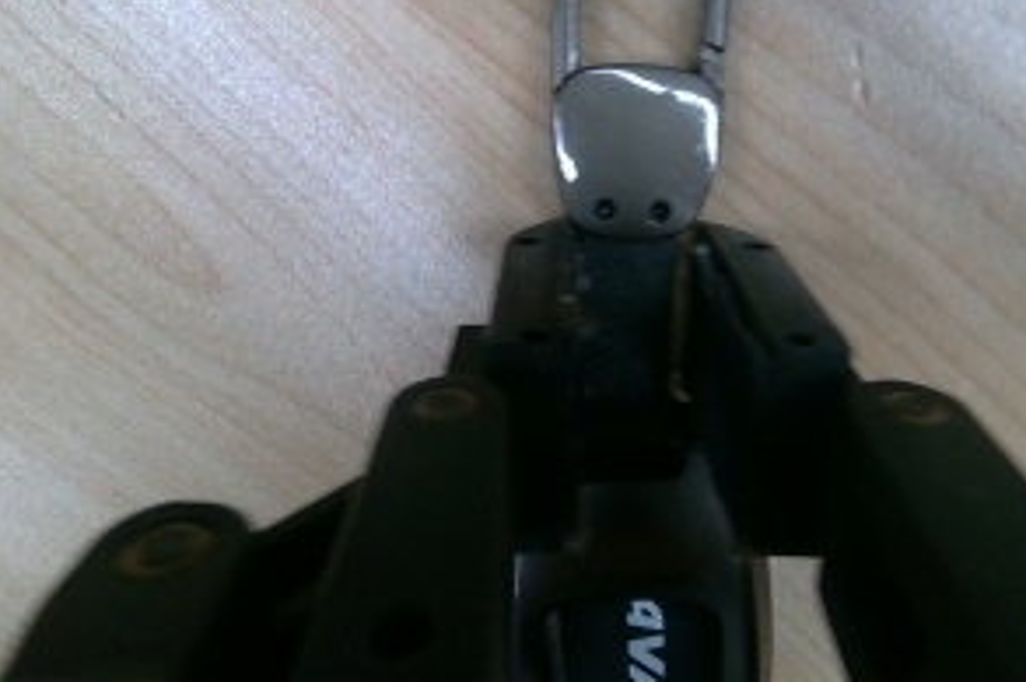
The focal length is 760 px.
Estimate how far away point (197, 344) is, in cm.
11.0
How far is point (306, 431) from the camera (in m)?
0.115
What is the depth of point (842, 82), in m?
0.098
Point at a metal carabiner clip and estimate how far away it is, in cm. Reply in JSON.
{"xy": [635, 117], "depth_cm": 8.2}
